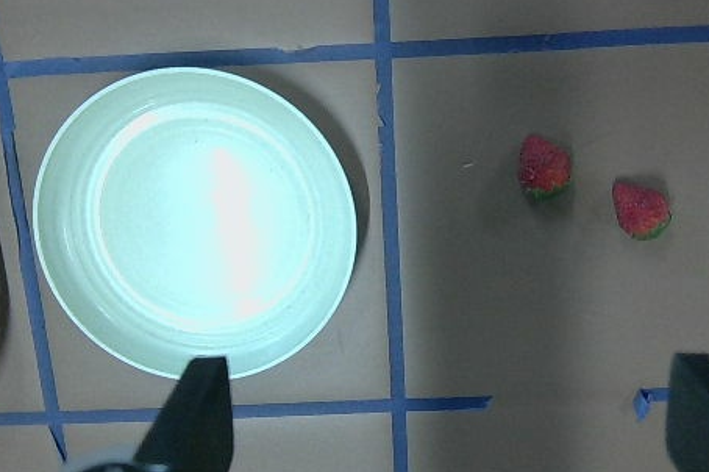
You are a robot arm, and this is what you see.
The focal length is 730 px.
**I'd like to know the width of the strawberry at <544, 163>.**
~1.2 inches.

